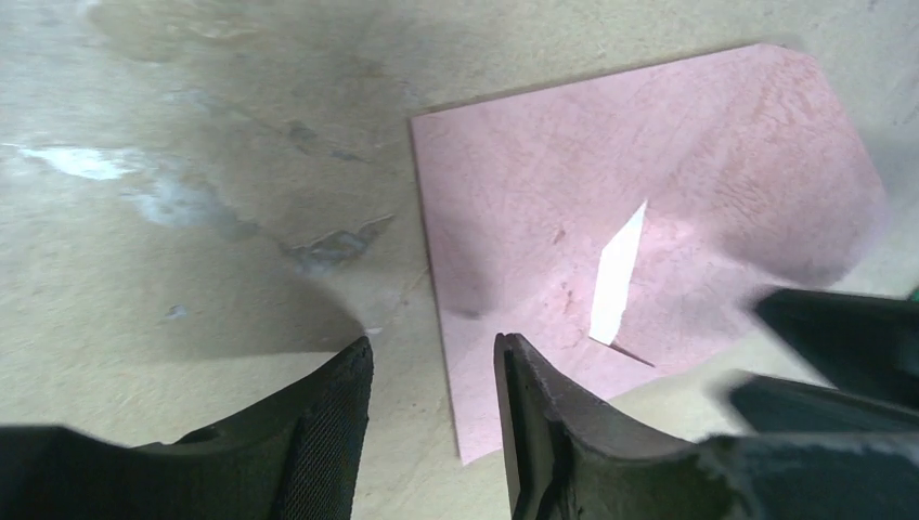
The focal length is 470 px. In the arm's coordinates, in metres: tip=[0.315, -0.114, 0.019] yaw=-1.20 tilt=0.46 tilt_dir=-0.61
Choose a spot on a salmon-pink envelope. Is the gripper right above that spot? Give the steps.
Salmon-pink envelope: at (700, 148)
Going straight down, the gripper lands at: (431, 320)
Error right in the picture ≈ 0.098 m
Error up in the picture ≈ 0.048 m
Picture right, in the arm's axes = (cos(yaw), sin(yaw)) = (cos(-1.20), sin(-1.20)) = (0.362, -0.932)
Picture up, in the arm's axes = (-sin(yaw), cos(yaw)) = (0.932, 0.362)
Move = error right * picture right + error up * picture up = 0.098 * (0.362, -0.932) + 0.048 * (0.932, 0.362) = (0.080, -0.074) m
Target = tip + move = (0.315, -0.114) + (0.080, -0.074) = (0.395, -0.188) m
Distance to move = sqrt(0.080^2 + (-0.074)^2) = 0.109 m
Lined up (within 0.02 m)? 0.109 >= 0.02, so no
